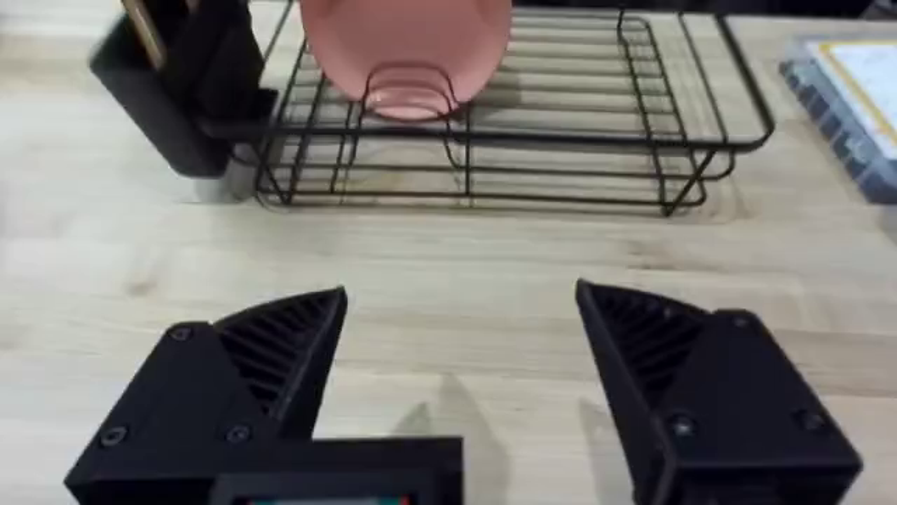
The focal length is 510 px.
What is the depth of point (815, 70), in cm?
49.1
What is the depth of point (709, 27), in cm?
58.4
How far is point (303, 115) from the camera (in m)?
0.489
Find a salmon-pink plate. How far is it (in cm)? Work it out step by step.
Position in the image: (409, 54)
Edge pixels: (317, 60), (499, 60)
Apparent span = 499 - 317 = 182 px
Physical span ≈ 16.0 cm
Depth = focal length * physical span / apparent span = 510 * 16.0 / 182 = 44.8 cm
